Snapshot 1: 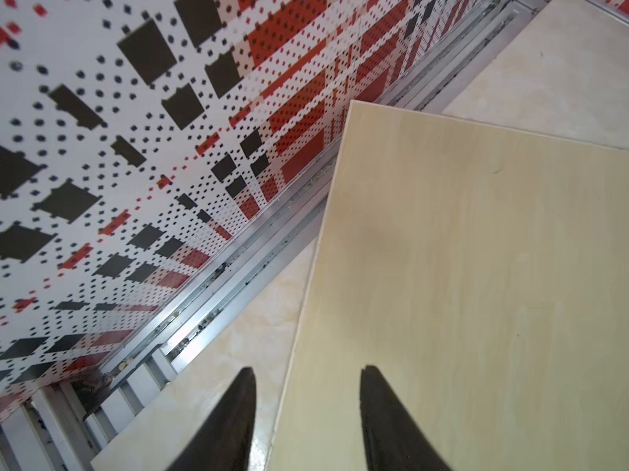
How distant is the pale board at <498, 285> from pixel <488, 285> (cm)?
around 0.8 cm
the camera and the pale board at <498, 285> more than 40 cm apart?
no
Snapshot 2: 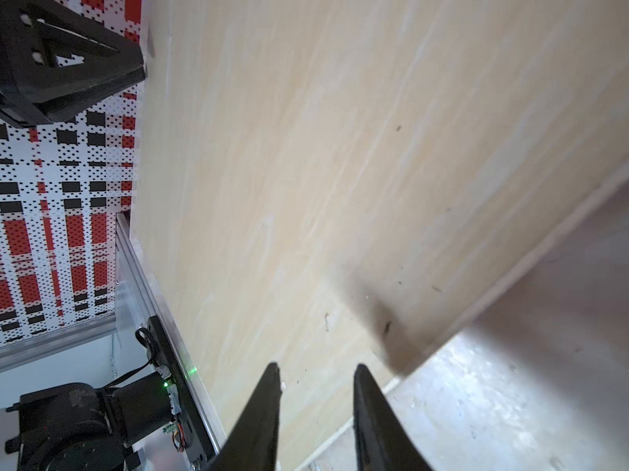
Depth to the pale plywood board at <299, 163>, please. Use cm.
around 12.6 cm
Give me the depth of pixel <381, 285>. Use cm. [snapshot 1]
around 25.2 cm
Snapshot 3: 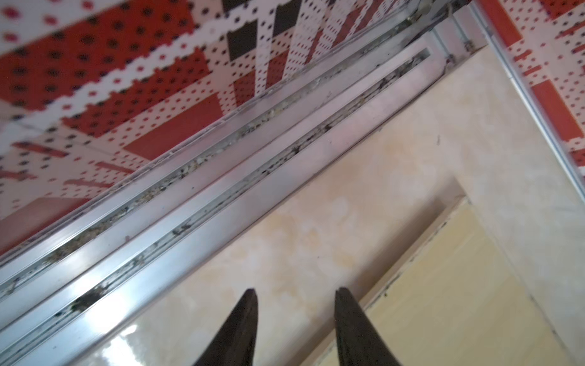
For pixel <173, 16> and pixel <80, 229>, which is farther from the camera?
pixel <80, 229>
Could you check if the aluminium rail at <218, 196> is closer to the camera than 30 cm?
yes
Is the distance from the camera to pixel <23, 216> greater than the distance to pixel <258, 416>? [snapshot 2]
yes
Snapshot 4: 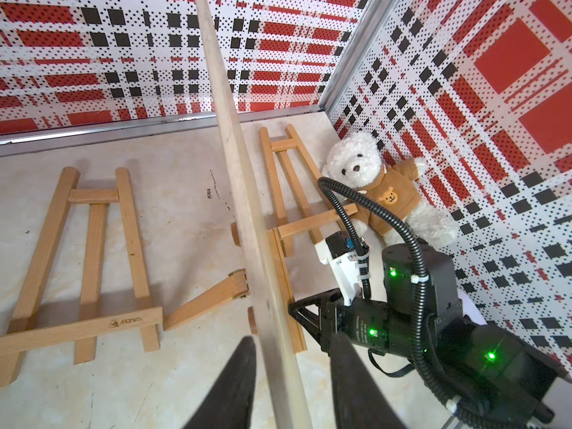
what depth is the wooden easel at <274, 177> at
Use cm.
around 50.6 cm
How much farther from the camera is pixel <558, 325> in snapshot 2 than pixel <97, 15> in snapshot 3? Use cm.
2.4 cm
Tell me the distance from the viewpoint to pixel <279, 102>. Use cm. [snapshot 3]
around 19.4 cm
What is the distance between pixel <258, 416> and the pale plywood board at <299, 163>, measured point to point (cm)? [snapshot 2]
around 9.5 cm
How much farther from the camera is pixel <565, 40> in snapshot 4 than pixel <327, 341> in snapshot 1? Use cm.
7.2 cm
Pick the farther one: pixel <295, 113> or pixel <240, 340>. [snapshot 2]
pixel <240, 340>
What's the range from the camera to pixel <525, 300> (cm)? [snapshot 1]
around 24.2 cm
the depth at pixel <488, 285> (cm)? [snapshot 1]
around 24.7 cm
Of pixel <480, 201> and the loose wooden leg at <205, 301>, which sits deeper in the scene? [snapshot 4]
pixel <480, 201>
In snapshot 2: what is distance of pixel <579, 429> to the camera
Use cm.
around 8.9 cm
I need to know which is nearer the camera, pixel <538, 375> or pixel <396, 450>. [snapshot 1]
pixel <396, 450>
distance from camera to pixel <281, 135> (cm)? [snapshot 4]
around 59.3 cm
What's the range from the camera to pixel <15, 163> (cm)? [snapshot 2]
around 35.7 cm
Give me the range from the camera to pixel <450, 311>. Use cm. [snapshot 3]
around 15.3 cm
